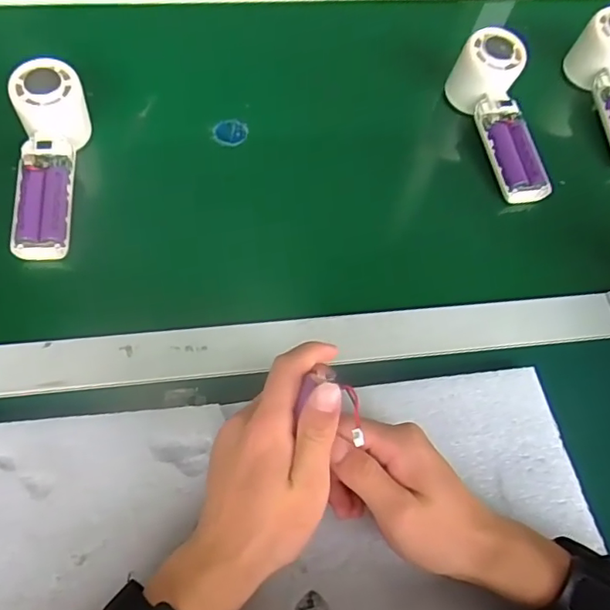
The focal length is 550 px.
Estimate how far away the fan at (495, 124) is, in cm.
50.2
